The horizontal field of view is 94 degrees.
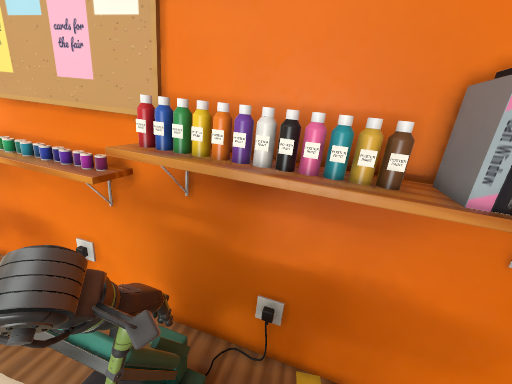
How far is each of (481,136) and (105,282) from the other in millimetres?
561

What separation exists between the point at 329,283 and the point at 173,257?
50.9cm

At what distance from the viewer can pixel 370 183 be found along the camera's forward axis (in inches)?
17.74

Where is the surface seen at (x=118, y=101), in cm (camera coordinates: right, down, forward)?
(-39.7, -26.1, 68.4)

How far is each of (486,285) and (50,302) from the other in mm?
782

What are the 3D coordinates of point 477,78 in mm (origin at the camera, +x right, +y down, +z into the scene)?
(417, -213, 446)

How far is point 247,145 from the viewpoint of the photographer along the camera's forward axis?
501mm

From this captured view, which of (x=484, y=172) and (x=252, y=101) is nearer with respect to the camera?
(x=484, y=172)

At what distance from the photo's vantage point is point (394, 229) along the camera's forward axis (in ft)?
1.853

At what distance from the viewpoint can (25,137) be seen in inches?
34.25

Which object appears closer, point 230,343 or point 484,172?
point 484,172

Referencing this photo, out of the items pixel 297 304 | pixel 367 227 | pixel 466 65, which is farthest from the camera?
pixel 297 304

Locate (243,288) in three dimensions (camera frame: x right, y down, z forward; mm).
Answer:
(-40, 306, 752)

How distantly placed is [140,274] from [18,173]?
2.099 ft

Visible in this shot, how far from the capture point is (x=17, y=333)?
19.4cm

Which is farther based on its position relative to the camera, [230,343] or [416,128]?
[230,343]

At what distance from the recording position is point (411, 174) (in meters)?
0.522

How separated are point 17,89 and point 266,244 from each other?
0.971 metres

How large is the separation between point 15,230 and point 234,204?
1.085 metres

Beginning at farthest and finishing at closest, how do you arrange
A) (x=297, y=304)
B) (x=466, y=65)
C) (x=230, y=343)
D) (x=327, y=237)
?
(x=230, y=343) → (x=297, y=304) → (x=327, y=237) → (x=466, y=65)

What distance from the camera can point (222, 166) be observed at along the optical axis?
1.541ft

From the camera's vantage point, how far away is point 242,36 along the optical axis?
551 mm

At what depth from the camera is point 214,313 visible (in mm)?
821
